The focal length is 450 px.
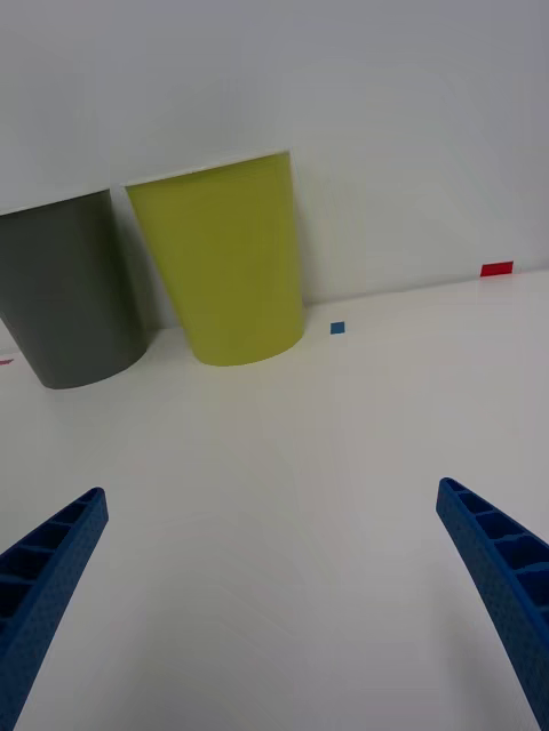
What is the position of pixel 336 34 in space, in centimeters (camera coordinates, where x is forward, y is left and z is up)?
(52.0, -7.5, 38.9)

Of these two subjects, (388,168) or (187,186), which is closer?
(187,186)

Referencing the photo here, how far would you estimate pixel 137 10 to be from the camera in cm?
52.4

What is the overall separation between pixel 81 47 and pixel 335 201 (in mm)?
370

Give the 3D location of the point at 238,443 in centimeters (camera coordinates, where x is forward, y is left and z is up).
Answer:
(41.3, 3.2, -7.1)

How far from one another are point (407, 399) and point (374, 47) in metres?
0.420

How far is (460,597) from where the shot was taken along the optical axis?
9.65 inches

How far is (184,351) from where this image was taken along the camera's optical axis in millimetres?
634

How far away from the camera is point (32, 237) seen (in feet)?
1.603

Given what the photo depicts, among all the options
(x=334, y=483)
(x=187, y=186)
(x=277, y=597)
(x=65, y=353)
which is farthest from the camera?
(x=65, y=353)

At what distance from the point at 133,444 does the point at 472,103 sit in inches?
22.30

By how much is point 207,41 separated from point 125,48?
0.103m

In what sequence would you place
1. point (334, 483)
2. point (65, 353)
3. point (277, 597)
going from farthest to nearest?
point (65, 353) > point (334, 483) > point (277, 597)

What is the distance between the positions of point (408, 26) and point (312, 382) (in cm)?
42.5

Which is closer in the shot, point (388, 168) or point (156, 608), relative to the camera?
point (156, 608)

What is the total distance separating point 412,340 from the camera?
0.527 metres

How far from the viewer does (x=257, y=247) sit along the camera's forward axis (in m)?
0.491

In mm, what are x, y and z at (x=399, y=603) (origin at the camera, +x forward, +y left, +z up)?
(249, -71, -133)

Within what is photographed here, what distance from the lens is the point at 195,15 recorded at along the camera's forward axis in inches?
20.52

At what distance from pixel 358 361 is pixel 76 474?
0.313 metres

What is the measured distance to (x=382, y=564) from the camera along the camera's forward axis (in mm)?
273

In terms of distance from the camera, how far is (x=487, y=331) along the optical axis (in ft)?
1.675
